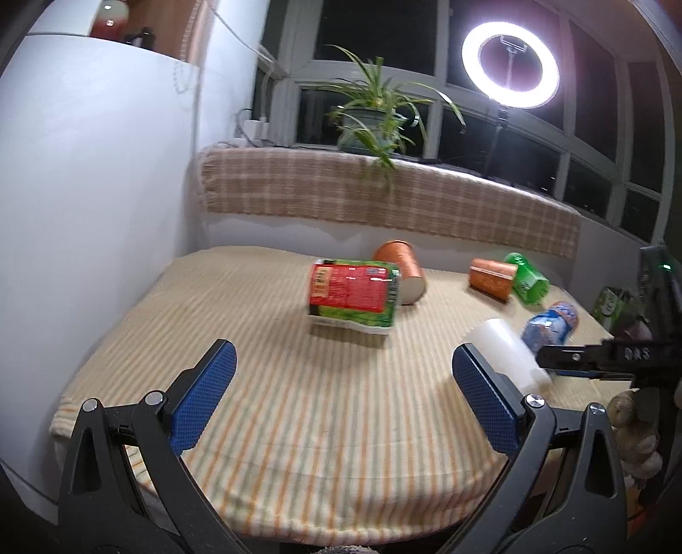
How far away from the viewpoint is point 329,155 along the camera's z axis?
0.464 meters

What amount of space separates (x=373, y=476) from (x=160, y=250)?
19.15 inches

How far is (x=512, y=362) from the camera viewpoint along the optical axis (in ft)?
0.605

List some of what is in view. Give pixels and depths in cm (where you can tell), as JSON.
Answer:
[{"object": "white wall", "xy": [85, 191]}, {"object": "cup", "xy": [507, 354], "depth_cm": 19.4}, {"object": "red-and-green package", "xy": [354, 295], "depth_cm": 27.2}]

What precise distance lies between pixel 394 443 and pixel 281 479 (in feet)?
0.314

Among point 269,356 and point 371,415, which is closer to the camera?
point 371,415

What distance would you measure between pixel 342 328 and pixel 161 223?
0.381 meters

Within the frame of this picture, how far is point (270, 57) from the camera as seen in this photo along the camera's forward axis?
699 millimetres

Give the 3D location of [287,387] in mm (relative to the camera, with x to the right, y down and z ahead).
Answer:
(-51, 111, 225)

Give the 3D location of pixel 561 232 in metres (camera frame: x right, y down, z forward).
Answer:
(0.560, -0.094, 0.492)

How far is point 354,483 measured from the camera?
0.480 feet

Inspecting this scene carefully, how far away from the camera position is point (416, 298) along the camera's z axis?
37.3 centimetres

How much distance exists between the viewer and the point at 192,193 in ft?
1.577

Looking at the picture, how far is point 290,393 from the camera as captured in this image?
0.219 meters

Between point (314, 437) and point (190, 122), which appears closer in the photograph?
point (314, 437)

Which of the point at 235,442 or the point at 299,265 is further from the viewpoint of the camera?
the point at 299,265

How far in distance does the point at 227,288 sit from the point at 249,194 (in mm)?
226

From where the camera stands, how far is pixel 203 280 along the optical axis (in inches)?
14.54
